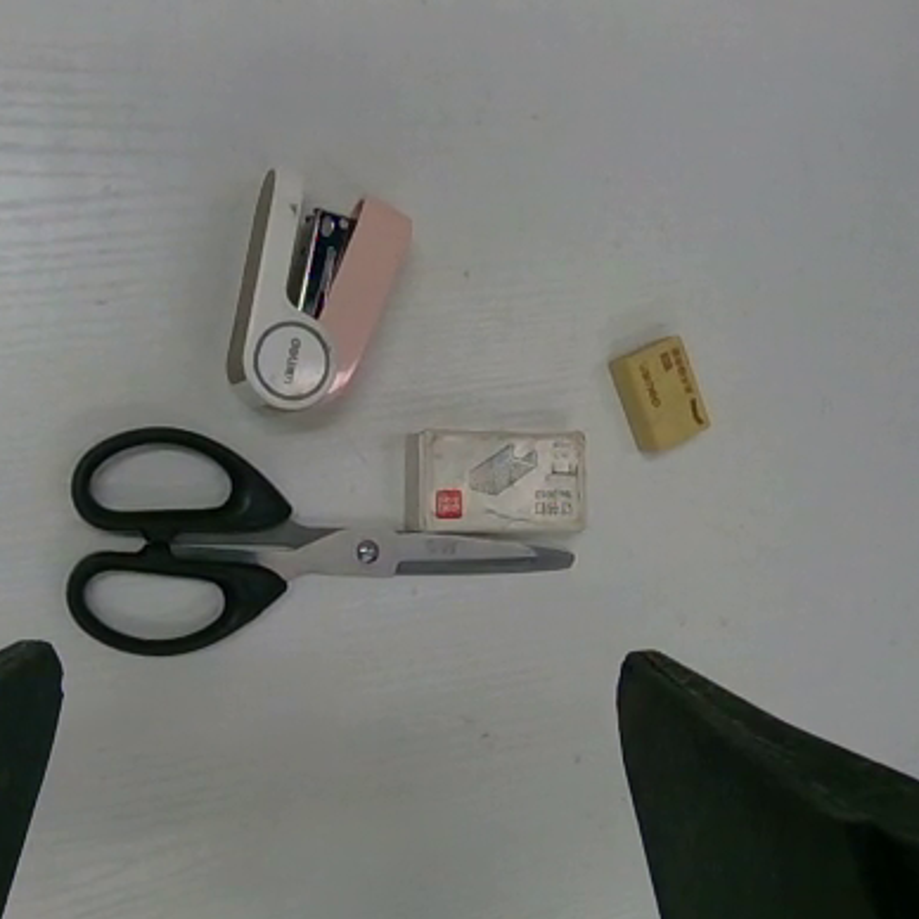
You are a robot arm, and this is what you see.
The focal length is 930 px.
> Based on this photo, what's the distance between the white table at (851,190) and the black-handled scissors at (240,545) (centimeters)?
24.7
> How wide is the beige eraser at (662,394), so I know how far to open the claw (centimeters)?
2.5
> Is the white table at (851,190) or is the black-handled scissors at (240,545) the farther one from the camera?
white table
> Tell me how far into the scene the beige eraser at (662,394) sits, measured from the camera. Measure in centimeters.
29.5
